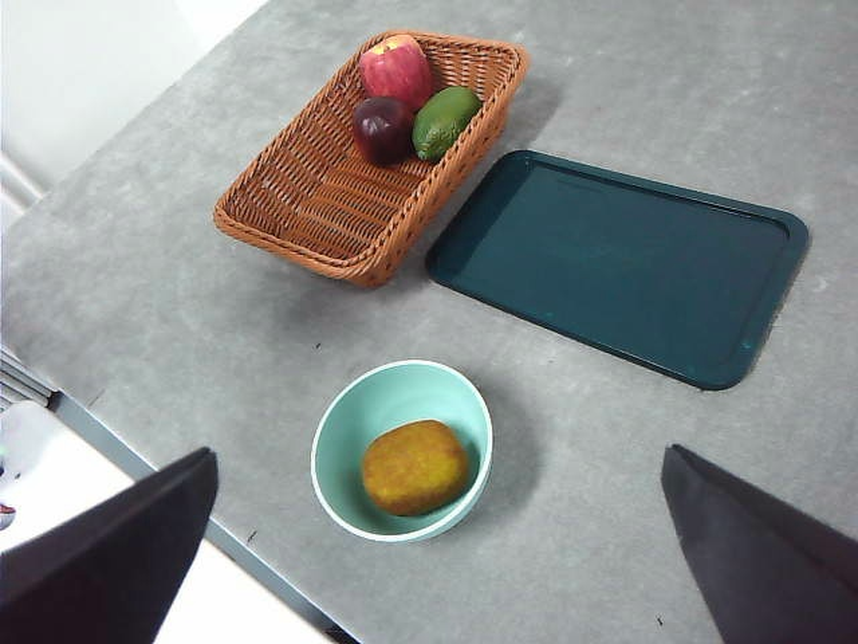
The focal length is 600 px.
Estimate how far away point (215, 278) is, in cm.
58.8
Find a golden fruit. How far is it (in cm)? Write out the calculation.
Location: (417, 467)
Edge pixels: (365, 490), (464, 448)
Apparent size = √((464 - 365)² + (490 - 448)²) = 108 px
Physical size ≈ 6.9 cm
Depth = focal length × physical size / apparent size = 600 × 6.9 / 108 = 38.3 cm
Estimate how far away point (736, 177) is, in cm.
49.8
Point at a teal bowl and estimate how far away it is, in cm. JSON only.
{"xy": [337, 444], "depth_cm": 41.3}
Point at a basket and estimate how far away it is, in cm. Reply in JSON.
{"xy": [310, 201], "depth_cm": 60.0}
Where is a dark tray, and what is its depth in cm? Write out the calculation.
Location: (617, 262)
Edge pixels: (470, 195), (777, 313)
Apparent size = √((777 - 470)² + (313 - 195)²) = 329 px
Physical size ≈ 26.9 cm
Depth = focal length × physical size / apparent size = 600 × 26.9 / 329 = 49.1 cm
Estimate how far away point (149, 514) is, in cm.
9.8
